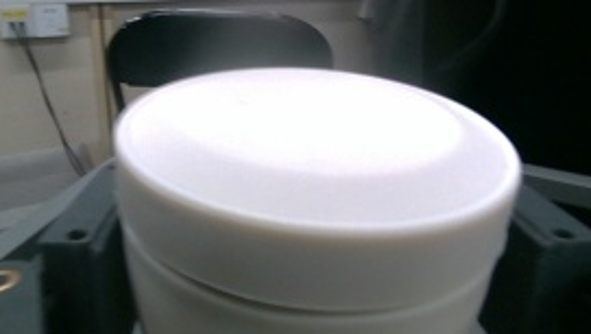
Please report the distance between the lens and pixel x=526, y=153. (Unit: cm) 146.3cm
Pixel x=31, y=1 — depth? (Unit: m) 1.163m
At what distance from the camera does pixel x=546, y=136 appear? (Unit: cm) 139.8cm
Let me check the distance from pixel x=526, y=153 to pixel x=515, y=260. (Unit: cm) 152.6cm
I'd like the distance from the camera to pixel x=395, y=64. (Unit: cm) 149.1cm
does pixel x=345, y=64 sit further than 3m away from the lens no
